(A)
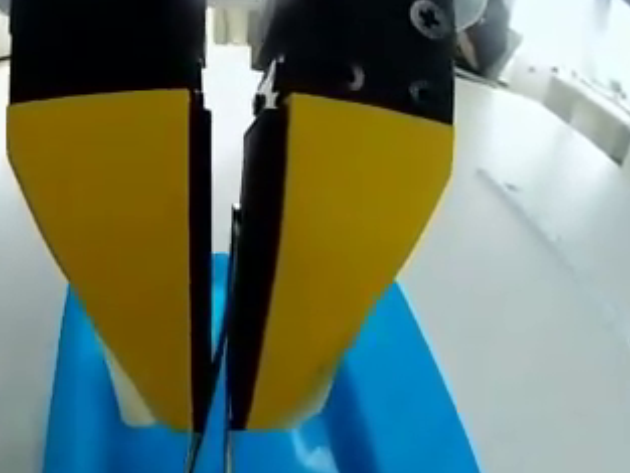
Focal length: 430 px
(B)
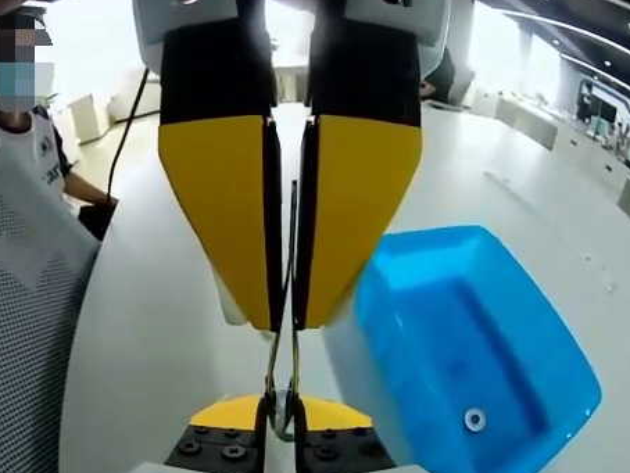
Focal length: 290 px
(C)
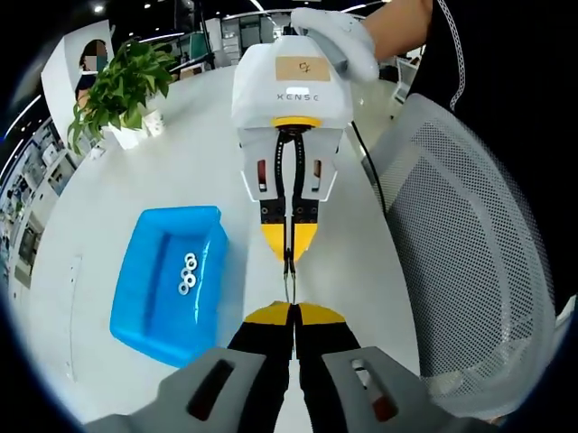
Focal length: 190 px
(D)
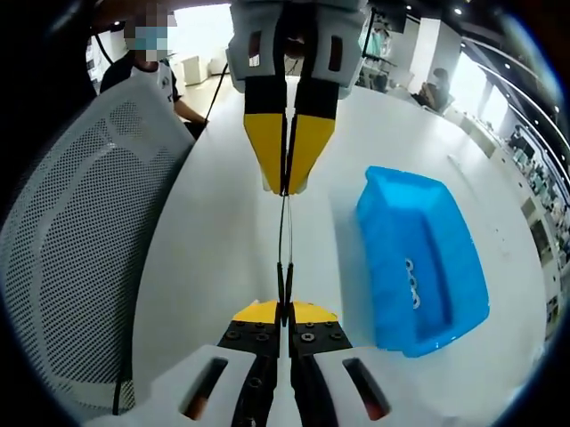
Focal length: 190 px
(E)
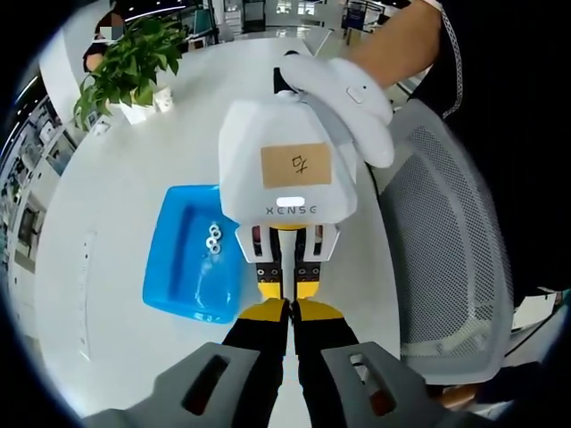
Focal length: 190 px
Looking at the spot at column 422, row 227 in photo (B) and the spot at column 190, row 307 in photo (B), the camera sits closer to the spot at column 190, row 307 in photo (B).
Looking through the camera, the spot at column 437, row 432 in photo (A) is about 12.2cm away.
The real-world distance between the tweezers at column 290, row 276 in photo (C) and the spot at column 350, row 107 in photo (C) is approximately 17.4cm.
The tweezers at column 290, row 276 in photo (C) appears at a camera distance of 20.3cm.
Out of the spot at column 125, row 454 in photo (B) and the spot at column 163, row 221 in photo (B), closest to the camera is the spot at column 125, row 454 in photo (B).
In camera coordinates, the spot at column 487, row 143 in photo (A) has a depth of 51.9cm.
